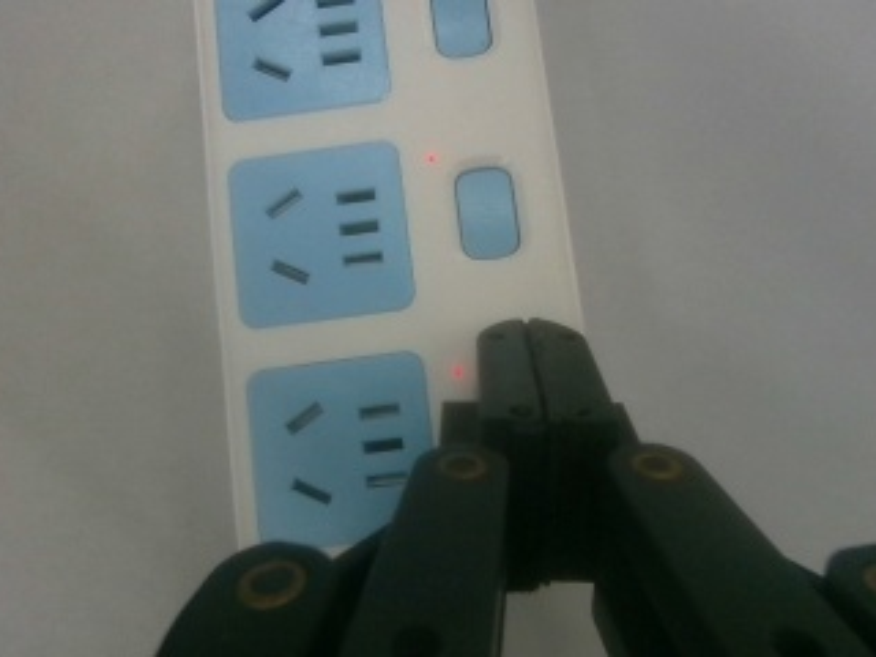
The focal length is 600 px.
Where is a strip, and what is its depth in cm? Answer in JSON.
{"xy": [316, 234], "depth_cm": 11.6}
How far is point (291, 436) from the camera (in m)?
0.111
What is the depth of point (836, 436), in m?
0.139
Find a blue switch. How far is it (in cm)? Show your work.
Location: (485, 212)
Opposite edges: (481, 167), (493, 259)
Apparent span = sqrt((493 - 481)^2 + (259 - 167)^2) = 93 px
Real span: about 1.9 cm
Depth = focal length * real span / apparent span = 600 * 1.9 / 93 = 12.3 cm
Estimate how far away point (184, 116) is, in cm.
15.0
